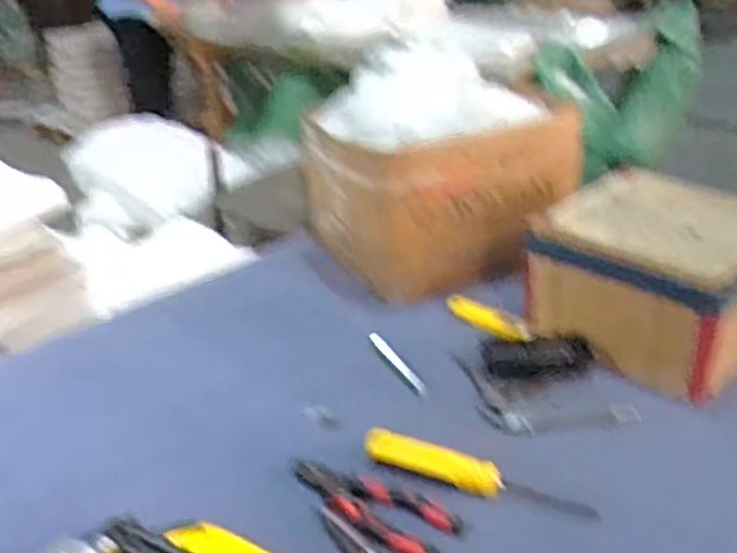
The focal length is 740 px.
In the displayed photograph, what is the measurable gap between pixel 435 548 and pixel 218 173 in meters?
1.88

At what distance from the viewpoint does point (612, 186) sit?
88.5cm

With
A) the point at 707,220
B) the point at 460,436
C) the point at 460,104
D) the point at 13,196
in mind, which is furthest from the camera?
the point at 13,196

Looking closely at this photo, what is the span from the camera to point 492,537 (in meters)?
0.59

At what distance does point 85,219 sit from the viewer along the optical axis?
236.9cm

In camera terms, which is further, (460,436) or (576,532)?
(460,436)

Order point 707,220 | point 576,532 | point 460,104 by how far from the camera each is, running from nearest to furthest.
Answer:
point 576,532, point 707,220, point 460,104

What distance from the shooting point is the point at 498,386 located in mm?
742

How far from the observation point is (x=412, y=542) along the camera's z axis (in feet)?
1.86

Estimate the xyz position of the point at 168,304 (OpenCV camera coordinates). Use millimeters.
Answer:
(-233, 33, 868)

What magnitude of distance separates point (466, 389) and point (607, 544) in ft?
0.67

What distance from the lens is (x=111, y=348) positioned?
0.82 meters

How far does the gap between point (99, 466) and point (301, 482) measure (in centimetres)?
20.7

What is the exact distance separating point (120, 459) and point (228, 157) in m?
1.73

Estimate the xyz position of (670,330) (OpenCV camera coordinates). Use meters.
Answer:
(0.292, 0.052, 0.718)

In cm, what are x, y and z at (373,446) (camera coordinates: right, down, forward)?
(0.4, 14.7, 64.5)

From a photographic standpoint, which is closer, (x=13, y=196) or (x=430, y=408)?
(x=430, y=408)

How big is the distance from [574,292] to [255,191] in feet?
5.59

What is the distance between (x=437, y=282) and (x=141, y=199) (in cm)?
159.0

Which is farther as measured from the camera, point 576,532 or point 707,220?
point 707,220

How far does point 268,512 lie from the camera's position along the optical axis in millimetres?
624

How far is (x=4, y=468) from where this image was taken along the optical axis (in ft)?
2.33

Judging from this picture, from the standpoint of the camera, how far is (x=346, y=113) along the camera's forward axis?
3.201ft
